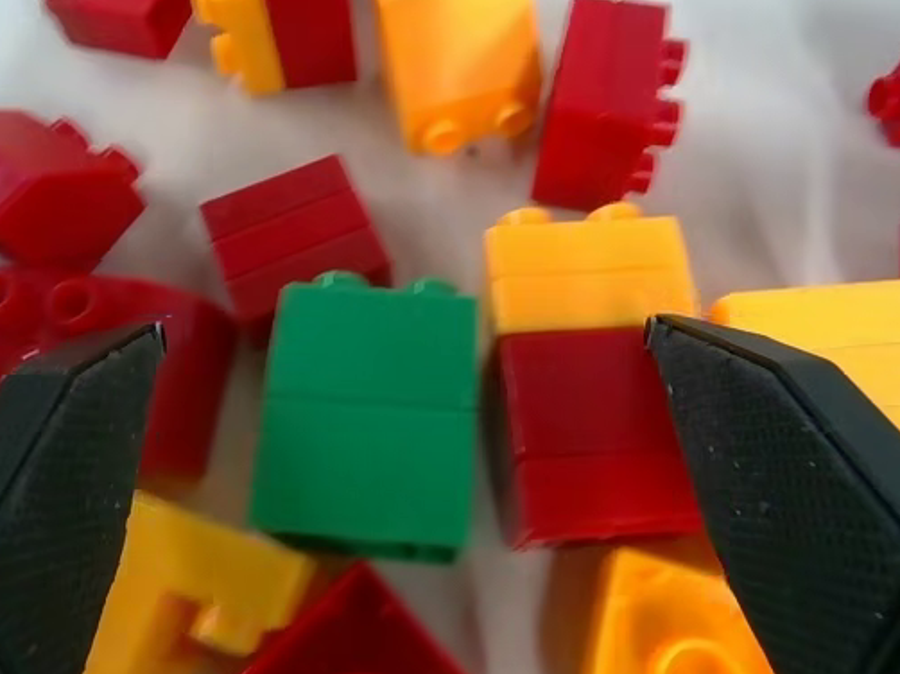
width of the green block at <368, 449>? 3.1 cm
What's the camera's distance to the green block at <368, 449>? 10.2 cm
